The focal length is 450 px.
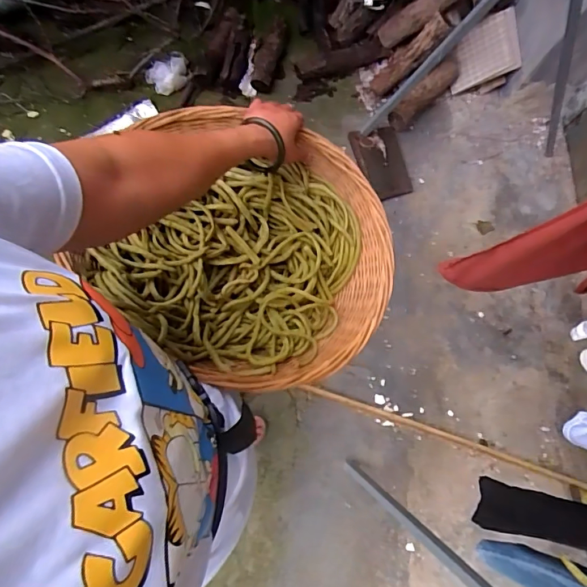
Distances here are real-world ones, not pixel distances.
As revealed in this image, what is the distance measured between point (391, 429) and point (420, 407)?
0.393 ft

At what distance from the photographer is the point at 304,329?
627 millimetres

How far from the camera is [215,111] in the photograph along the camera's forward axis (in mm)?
654

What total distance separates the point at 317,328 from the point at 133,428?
415 mm

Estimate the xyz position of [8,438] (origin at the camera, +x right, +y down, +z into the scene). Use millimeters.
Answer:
(-134, 68, 210)

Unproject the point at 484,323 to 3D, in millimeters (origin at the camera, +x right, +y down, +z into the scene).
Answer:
(674, 105, 1579)

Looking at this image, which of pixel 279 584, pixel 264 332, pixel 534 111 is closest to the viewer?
pixel 264 332

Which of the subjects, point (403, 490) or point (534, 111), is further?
point (534, 111)

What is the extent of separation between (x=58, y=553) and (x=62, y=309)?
125 millimetres

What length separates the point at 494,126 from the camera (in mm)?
1742

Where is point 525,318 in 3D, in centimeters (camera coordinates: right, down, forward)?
(83.3, 9.1, 160.5)

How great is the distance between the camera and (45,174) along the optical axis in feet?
1.05

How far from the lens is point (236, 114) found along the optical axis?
0.65 meters

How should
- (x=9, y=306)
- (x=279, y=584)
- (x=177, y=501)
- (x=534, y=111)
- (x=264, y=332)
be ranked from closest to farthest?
(x=9, y=306)
(x=177, y=501)
(x=264, y=332)
(x=279, y=584)
(x=534, y=111)

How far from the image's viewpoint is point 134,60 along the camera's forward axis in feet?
6.00

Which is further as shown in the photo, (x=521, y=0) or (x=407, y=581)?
(x=521, y=0)

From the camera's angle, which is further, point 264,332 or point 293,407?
point 293,407

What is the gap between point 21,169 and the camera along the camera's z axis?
30.7cm

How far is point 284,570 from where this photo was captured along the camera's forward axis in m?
1.33

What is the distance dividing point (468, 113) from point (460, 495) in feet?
4.61

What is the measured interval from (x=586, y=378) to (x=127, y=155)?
1.60m

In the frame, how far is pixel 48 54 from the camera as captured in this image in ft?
5.82

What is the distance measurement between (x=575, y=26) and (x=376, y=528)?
1721mm
